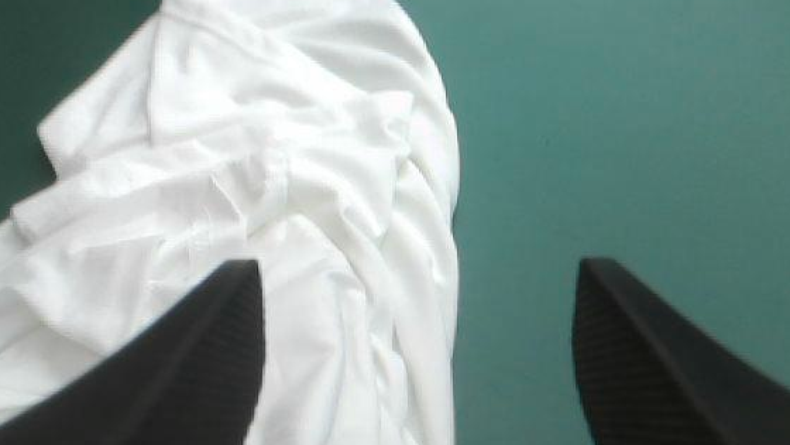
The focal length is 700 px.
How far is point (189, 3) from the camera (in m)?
0.46
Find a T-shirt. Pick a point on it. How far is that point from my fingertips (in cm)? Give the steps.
Where the fingertips would meet: pixel (426, 307), depth ≈ 12.0 cm
T-shirt: pixel (284, 144), depth ≈ 38.0 cm
Ahead = object depth − fingertip depth = 38.0 − 12.0 = 26.0 cm
Right of the fingertips ≈ -7.4 cm
Down from the fingertips ≈ -2.0 cm
Total distance = √(ahead² + right² + down²) = √(26.0² + (-7.4)² + (-2.0)²) = 27.1 cm
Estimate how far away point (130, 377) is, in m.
0.08
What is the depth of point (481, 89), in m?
0.42
